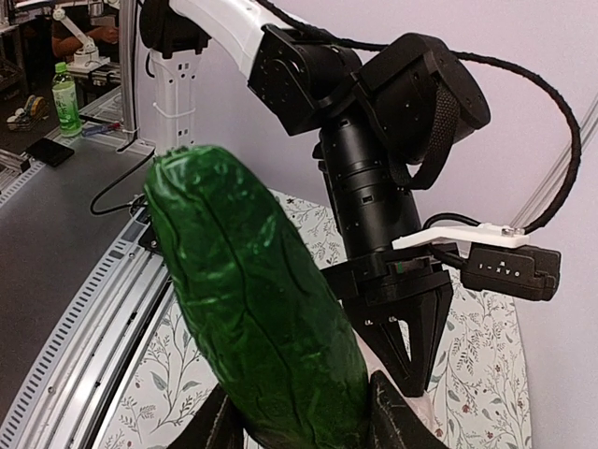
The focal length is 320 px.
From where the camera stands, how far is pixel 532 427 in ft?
1.366

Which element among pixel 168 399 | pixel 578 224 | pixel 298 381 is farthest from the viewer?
pixel 578 224

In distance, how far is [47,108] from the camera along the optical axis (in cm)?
206.4

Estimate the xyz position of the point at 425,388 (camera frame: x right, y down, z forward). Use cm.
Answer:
(8.6, 11.4, 18.6)

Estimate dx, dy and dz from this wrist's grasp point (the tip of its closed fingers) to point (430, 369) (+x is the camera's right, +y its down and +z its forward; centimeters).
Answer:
(8.6, 4.7, 9.3)

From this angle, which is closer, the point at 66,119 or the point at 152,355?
the point at 152,355

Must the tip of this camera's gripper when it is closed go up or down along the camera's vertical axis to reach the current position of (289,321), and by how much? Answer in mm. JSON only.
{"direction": "up", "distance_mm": 32}

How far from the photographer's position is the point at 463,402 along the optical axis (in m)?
0.444

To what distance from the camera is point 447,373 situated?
48.2 cm

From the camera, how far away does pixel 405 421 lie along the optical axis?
63mm

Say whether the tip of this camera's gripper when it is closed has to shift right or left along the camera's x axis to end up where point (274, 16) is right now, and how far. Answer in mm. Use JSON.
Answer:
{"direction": "left", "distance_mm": 23}

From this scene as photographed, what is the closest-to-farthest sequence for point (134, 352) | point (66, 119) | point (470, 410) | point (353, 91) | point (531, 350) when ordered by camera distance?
point (353, 91) → point (134, 352) → point (470, 410) → point (531, 350) → point (66, 119)

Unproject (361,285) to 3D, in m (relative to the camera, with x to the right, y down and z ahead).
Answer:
(0.034, 0.036, 0.175)

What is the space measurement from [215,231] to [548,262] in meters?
0.151

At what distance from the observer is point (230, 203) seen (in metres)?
0.058

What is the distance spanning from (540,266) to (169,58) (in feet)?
1.400

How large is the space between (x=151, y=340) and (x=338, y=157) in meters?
0.394

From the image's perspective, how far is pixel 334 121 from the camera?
0.216m

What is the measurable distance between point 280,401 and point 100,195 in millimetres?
686

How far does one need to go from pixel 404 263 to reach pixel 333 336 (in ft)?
0.377

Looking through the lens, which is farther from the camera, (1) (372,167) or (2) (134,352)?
(2) (134,352)

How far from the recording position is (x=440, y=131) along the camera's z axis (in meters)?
0.156

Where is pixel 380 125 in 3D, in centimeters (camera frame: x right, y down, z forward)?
(4.9, -5.9, 18.5)

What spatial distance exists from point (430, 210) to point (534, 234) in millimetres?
278

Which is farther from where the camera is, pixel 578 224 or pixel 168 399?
pixel 578 224

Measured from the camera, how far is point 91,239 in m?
0.514

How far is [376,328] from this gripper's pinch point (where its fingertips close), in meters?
0.126
